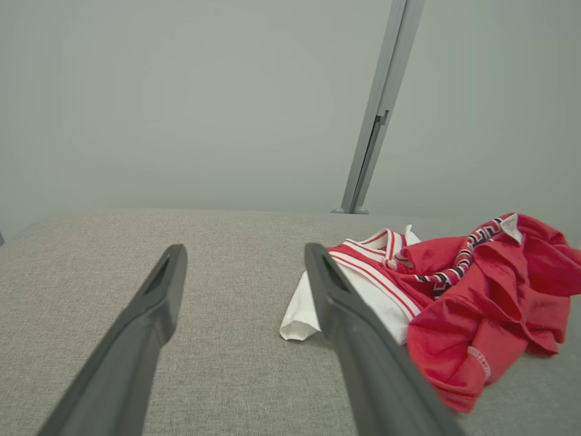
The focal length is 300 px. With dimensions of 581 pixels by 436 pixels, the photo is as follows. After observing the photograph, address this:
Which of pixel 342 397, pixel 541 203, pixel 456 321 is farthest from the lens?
pixel 541 203

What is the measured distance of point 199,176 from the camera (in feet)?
2.444

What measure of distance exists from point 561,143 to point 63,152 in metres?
1.294

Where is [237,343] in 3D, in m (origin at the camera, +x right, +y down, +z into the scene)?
(-0.047, 0.112, 0.257)

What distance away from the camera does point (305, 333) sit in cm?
27.1

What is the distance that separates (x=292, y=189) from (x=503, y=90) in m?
0.563

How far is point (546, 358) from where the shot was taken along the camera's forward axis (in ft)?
0.971

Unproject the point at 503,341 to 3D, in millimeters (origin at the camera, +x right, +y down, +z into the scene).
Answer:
(180, 105, 264)

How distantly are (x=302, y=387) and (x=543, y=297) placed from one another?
243 mm

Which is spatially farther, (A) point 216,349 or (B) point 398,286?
(B) point 398,286

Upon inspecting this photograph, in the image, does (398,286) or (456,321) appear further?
(398,286)

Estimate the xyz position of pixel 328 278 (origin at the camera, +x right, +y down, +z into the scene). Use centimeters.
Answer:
(1.1, 1.8, 8.9)

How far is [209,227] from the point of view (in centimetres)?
43.2

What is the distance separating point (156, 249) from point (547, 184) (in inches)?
42.77

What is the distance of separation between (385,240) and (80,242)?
16.11 inches

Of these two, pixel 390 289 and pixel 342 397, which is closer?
pixel 342 397

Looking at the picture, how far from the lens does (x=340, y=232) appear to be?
46.5 cm

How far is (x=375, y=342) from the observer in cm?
7.0

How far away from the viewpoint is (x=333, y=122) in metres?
0.743

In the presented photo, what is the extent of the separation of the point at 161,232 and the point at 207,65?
1.371 feet

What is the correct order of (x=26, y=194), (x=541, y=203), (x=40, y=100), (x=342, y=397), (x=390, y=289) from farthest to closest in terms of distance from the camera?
(x=541, y=203) > (x=26, y=194) > (x=40, y=100) > (x=390, y=289) > (x=342, y=397)

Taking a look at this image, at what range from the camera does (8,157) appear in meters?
0.630

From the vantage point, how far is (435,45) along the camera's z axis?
70.4 cm
